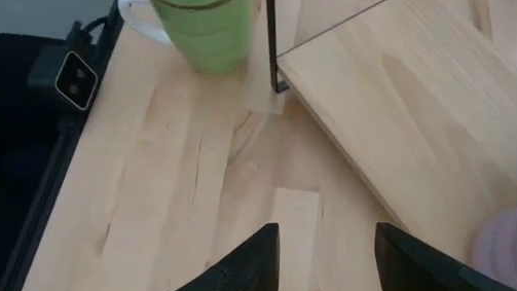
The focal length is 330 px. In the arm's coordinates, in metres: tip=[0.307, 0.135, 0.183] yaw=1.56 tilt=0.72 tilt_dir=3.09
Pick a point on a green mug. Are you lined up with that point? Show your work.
Green mug: at (205, 16)
Spot straight below the gripper: (304, 277)
Offset right in the picture ~ -0.084 m
Offset up in the picture ~ 0.195 m
Picture right, in the arm's axes = (cos(yaw), sin(yaw)) = (cos(1.56), sin(1.56)) = (0.011, 1.000)
Picture up, in the arm's axes = (-sin(yaw), cos(yaw)) = (-1.000, 0.011)
Move = offset right * picture right + offset up * picture up = -0.084 * (0.011, 1.000) + 0.195 * (-1.000, 0.011) = (-0.196, -0.082) m
New position = tip + move = (0.307, 0.135) + (-0.196, -0.082) = (0.111, 0.053) m
Distance to move = sqrt((-0.196)**2 + (-0.082)**2) = 0.212 m
Lined up (within 0.02 m)? 0.212 >= 0.02, so no
